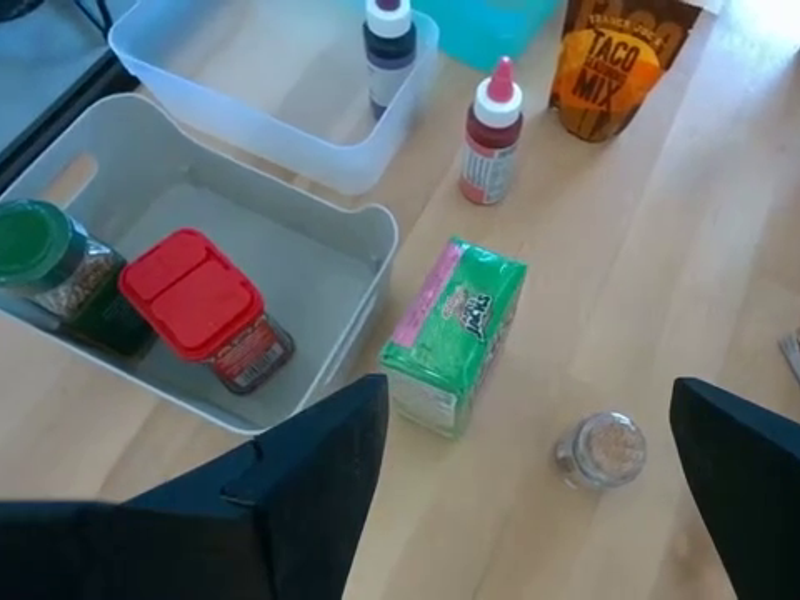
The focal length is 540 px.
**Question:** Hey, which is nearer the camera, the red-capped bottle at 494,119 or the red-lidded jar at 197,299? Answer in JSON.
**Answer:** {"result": "red-lidded jar"}

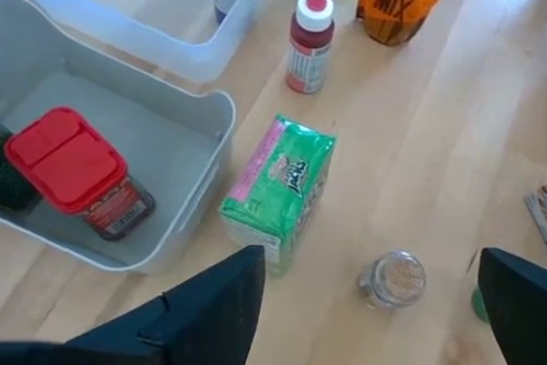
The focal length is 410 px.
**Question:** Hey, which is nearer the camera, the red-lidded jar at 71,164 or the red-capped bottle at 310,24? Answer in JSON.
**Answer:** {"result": "red-lidded jar"}

